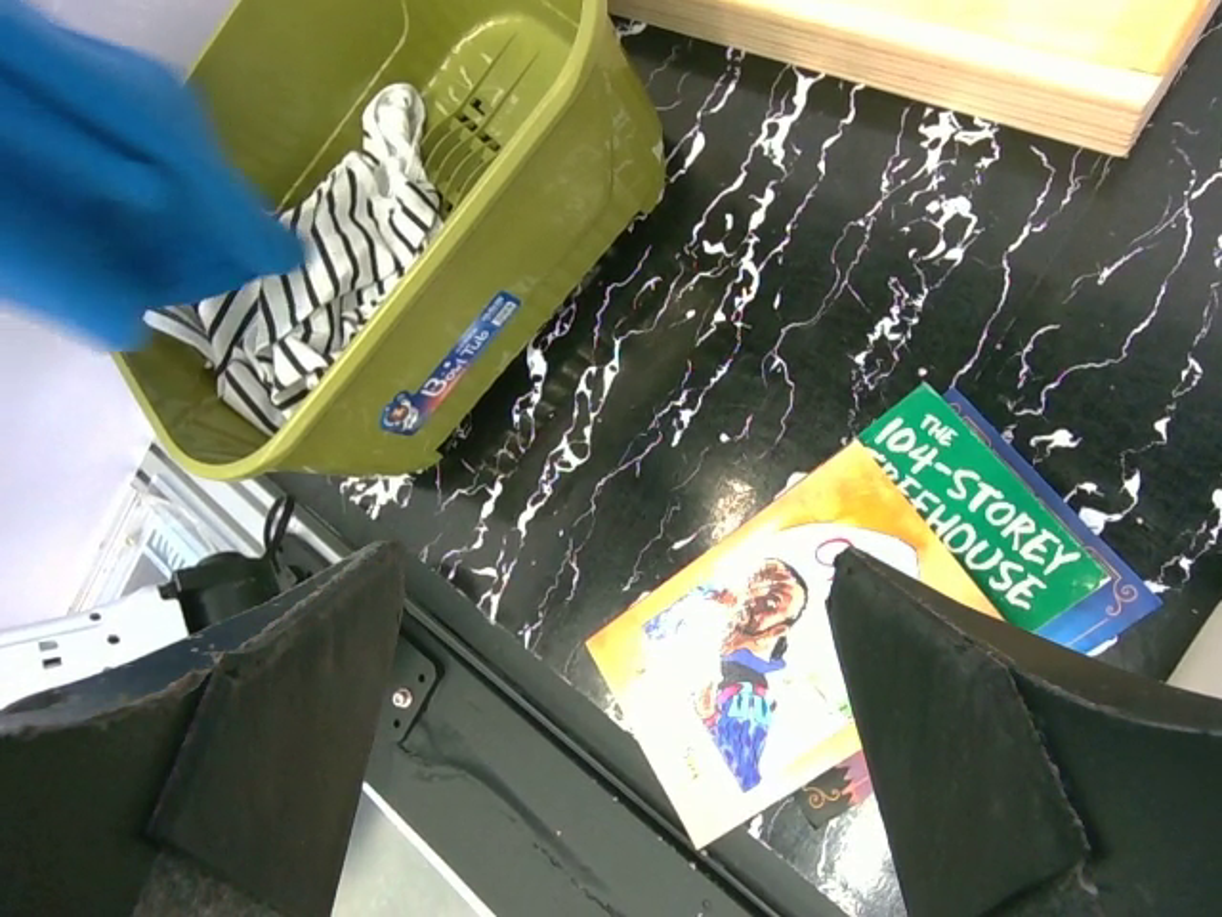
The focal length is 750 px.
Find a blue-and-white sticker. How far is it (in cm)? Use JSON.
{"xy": [409, 409], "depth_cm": 47.7}
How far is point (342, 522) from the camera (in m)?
0.61
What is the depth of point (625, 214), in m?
0.49
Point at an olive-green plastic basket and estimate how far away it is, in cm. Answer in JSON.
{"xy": [545, 132], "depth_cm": 37.5}
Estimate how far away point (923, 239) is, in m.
0.46
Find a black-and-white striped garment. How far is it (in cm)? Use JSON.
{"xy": [270, 335], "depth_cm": 52.2}
